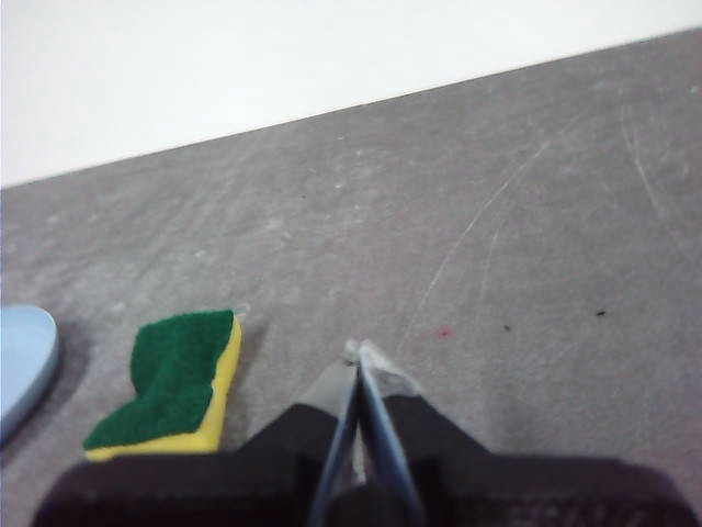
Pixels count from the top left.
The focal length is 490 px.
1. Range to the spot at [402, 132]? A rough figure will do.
Approx. 61 cm.
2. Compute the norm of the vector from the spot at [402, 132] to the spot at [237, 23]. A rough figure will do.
Approx. 30 cm.
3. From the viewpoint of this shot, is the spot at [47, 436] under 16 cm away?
No.
